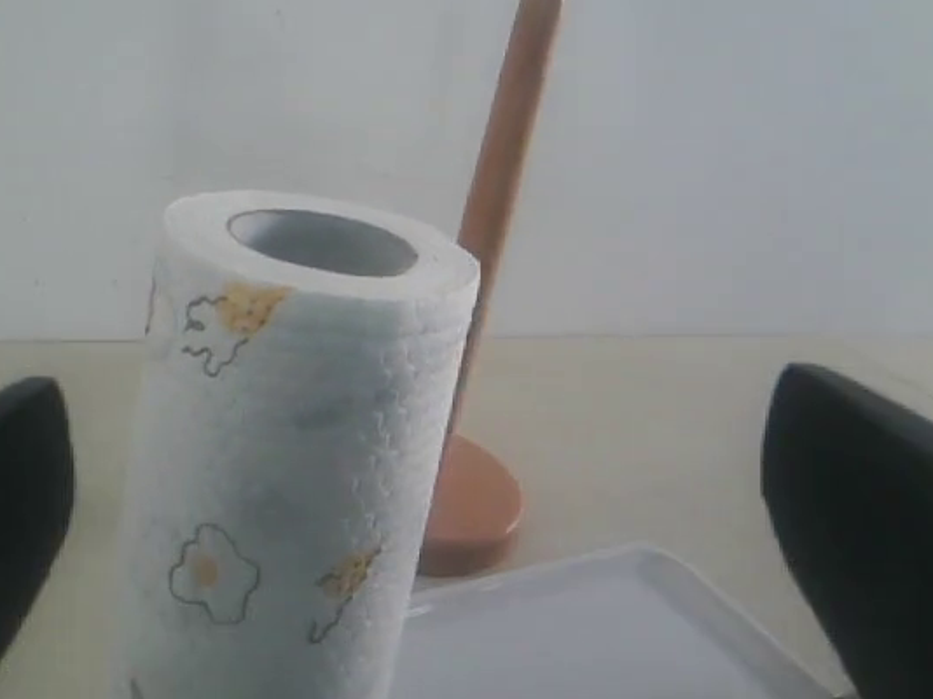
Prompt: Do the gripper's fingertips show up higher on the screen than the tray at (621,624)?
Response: yes

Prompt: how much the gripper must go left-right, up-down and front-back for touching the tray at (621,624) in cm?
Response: right: 10.6, down: 28.7, forward: 26.6

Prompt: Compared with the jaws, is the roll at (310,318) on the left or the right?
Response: left

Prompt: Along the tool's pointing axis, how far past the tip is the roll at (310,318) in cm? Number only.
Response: 6.4

